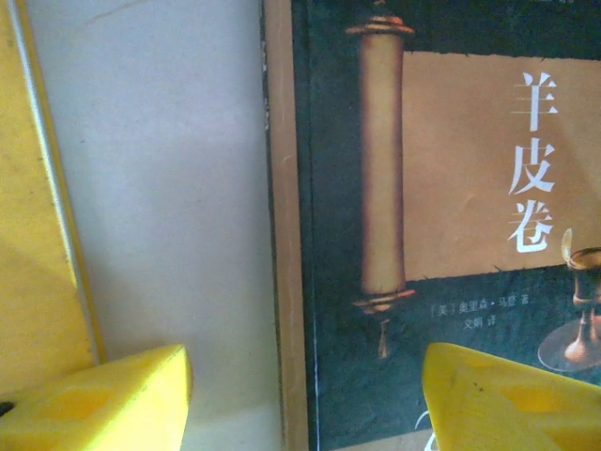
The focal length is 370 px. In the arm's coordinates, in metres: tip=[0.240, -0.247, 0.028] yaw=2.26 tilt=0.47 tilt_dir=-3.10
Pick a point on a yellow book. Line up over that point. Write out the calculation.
Yellow book: pixel (49, 338)
Going straight down, the gripper lands at: (307, 362)
Offset right in the picture ~ -0.056 m
Offset up in the picture ~ 0.014 m
Picture right, in the arm's axes = (cos(yaw), sin(yaw)) = (cos(2.26), sin(2.26)) = (-0.636, 0.772)
Picture up, in the arm's axes = (-sin(yaw), cos(yaw)) = (-0.772, -0.636)
Move = offset right * picture right + offset up * picture up = -0.056 * (-0.636, 0.772) + 0.014 * (-0.772, -0.636) = (0.025, -0.052) m
Goal = tip + move = (0.240, -0.247) + (0.025, -0.052) = (0.265, -0.299) m
Length of the move = sqrt(0.025**2 + (-0.052)**2) = 0.058 m
Already lined up (within 0.02 m)? 0.058 >= 0.02, so no
